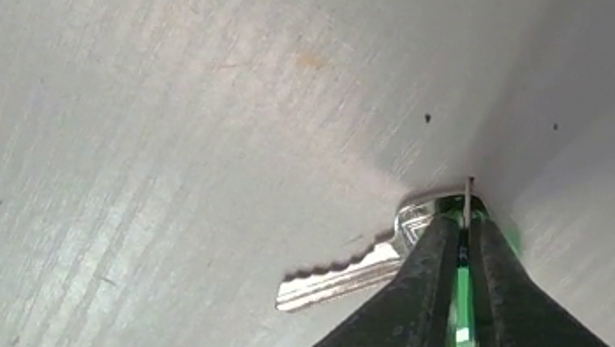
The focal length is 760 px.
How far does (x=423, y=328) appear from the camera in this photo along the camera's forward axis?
90 mm

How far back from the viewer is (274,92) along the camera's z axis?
147 millimetres

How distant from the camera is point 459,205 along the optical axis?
0.510ft

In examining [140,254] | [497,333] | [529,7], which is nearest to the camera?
[497,333]

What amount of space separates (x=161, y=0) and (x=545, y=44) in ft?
0.226

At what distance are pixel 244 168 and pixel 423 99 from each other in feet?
0.130

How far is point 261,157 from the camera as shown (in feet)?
0.510

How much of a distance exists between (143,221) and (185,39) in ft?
0.143

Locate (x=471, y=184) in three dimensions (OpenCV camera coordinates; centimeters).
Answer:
(3.3, 0.2, 15.2)

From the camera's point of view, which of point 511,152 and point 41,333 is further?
point 41,333

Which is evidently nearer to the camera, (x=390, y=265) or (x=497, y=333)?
(x=497, y=333)

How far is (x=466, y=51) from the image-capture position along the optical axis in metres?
0.135

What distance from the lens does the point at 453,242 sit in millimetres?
126

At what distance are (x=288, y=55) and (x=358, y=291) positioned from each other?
5.7 cm

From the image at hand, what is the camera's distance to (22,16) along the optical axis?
149 mm

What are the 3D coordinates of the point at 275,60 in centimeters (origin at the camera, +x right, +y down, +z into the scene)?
(-0.5, -2.1, 14.4)

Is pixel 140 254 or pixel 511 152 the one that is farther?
pixel 140 254

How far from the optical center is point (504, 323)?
0.292 ft

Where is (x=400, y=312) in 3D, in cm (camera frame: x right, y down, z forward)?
(1.2, 1.7, 9.5)

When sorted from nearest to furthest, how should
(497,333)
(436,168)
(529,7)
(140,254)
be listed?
(497,333) → (529,7) → (436,168) → (140,254)

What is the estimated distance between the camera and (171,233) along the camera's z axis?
0.557 ft

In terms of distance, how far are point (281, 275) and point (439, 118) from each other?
52 mm
